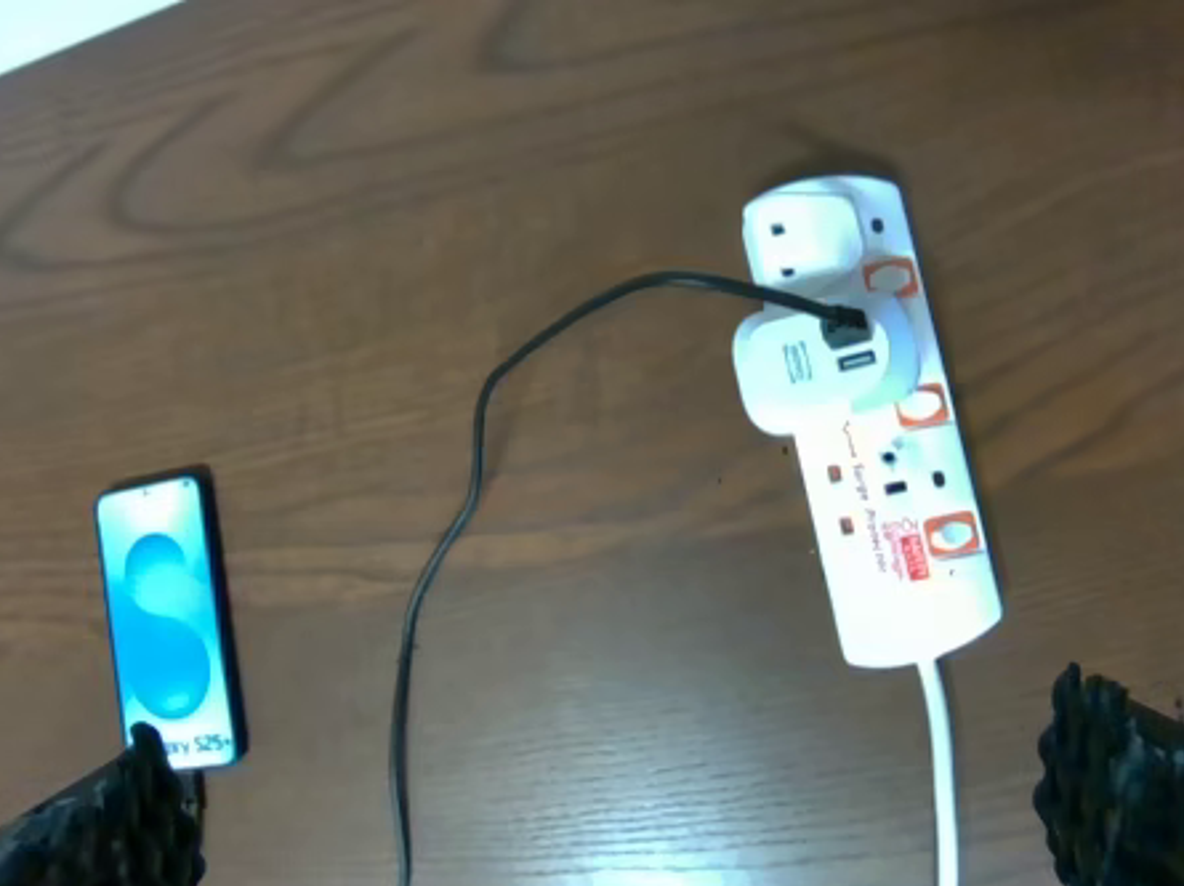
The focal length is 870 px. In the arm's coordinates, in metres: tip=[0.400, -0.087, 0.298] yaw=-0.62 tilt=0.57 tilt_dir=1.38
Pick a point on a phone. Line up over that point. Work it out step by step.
Phone: pixel (158, 533)
Where the gripper would land: (763, 606)
Error right in the picture: about -0.327 m
Error up in the picture: about 0.032 m
Picture right, in the arm's axes = (cos(yaw), sin(yaw)) = (cos(-0.62), sin(-0.62)) = (0.814, -0.581)
Picture up, in the arm's axes = (-sin(yaw), cos(yaw)) = (0.581, 0.814)
Move = error right * picture right + error up * picture up = -0.327 * (0.814, -0.581) + 0.032 * (0.581, 0.814) = (-0.248, 0.216) m
Goal = tip + move = (0.400, -0.087) + (-0.248, 0.216) = (0.152, 0.129) m
Distance to move = sqrt((-0.248)^2 + 0.216^2) = 0.329 m
Lined up before moving (within 0.02 m)? 0.329 >= 0.02, so no
